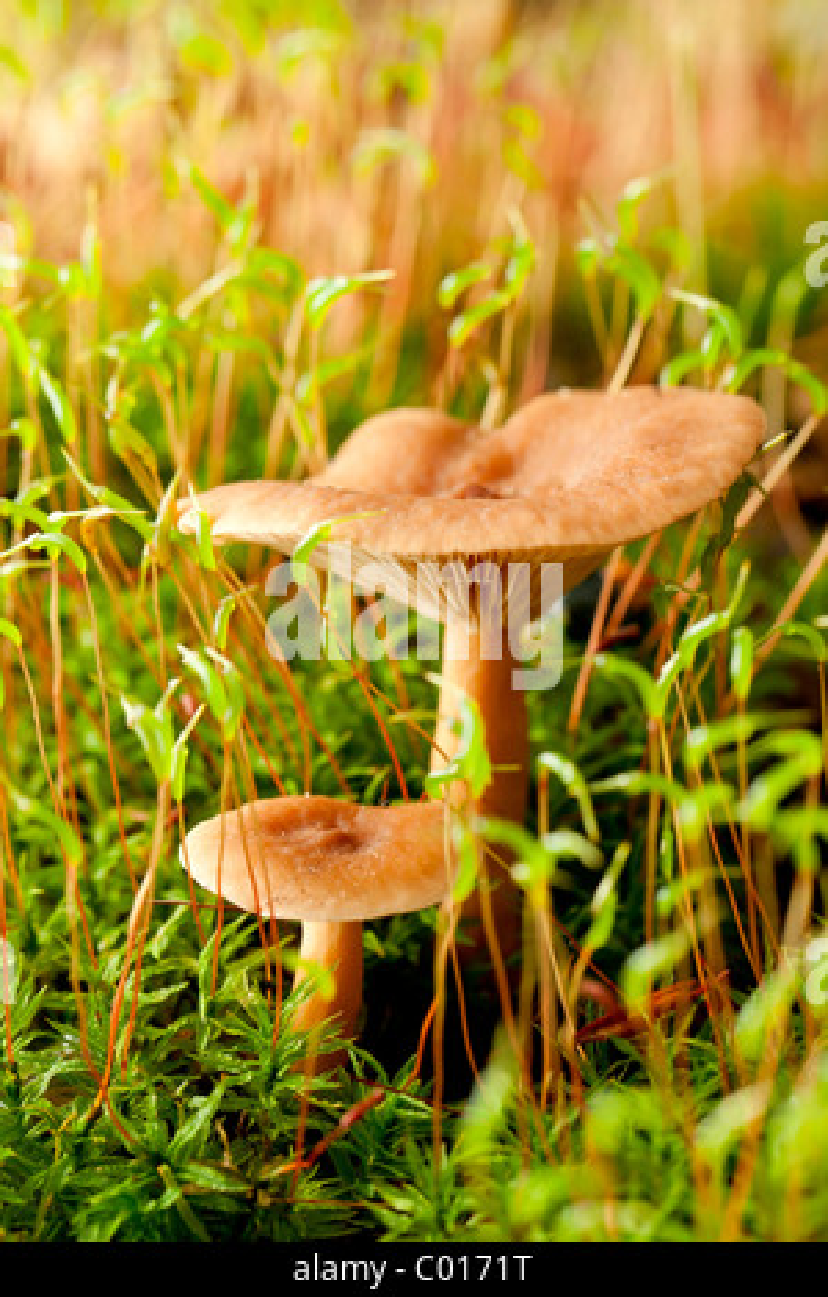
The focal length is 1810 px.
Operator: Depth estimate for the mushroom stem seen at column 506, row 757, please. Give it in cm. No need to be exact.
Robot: Roughly 14 cm from the viewpoint.
